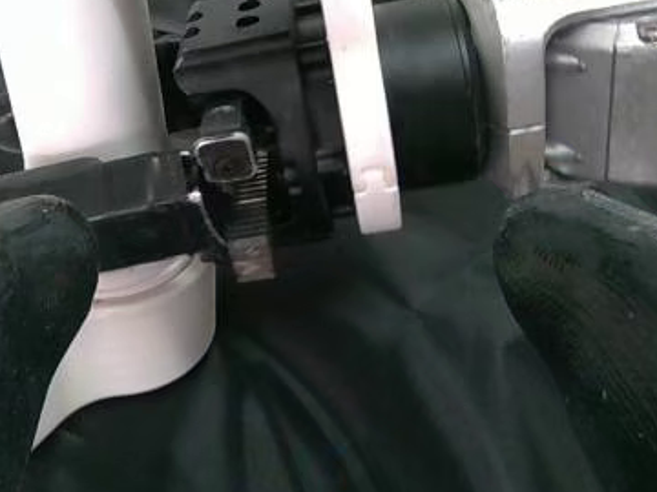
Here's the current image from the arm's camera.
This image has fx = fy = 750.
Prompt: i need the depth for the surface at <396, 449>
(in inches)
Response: Roughly 7.7 inches.

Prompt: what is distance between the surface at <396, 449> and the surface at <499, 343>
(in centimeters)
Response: 4.9 centimeters or so.

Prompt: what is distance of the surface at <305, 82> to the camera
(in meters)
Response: I'd estimate 0.161 meters.

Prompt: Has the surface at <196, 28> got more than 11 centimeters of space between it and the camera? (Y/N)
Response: Y

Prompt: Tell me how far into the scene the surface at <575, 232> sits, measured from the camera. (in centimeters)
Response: 8.6 centimeters from the camera.

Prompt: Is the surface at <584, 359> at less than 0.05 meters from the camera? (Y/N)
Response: N

